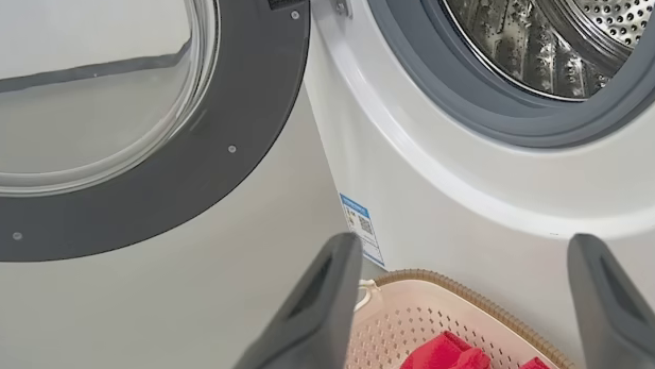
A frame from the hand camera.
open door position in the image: (245, 48)
